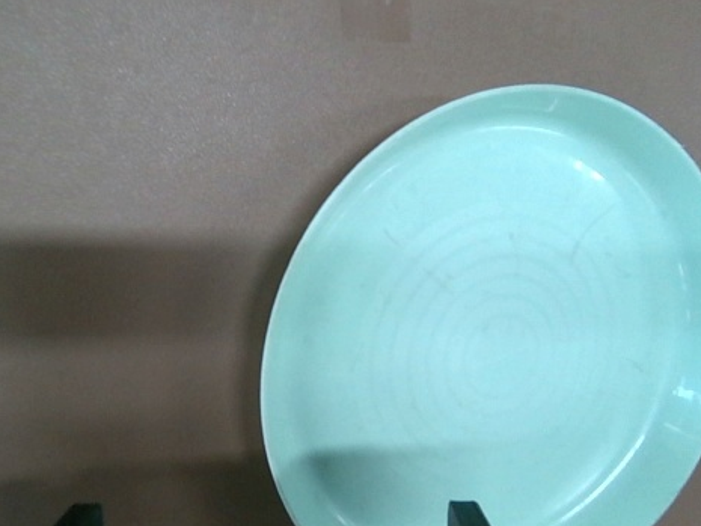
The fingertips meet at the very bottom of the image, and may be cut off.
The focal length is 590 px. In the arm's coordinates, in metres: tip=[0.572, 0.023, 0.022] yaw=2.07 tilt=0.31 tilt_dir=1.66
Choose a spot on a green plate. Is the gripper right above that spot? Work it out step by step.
Green plate: pixel (504, 329)
Going straight down, the gripper lands at: (254, 463)
Error right in the image ≈ 0.092 m
Error up in the image ≈ 0.037 m
Image right, in the arm's axes = (cos(yaw), sin(yaw)) = (cos(2.07), sin(2.07)) = (-0.479, 0.878)
Image up, in the arm's axes = (-sin(yaw), cos(yaw)) = (-0.878, -0.479)
Move = error right × image right + error up × image up = 0.092 × (-0.479, 0.878) + 0.037 × (-0.878, -0.479) = (-0.077, 0.063) m
Target = tip + move = (0.572, 0.023) + (-0.077, 0.063) = (0.495, 0.086) m
Distance to move = √((-0.077)² + 0.063²) = 0.099 m
Lined up (within 0.02 m)? 0.099 ≥ 0.02, so no
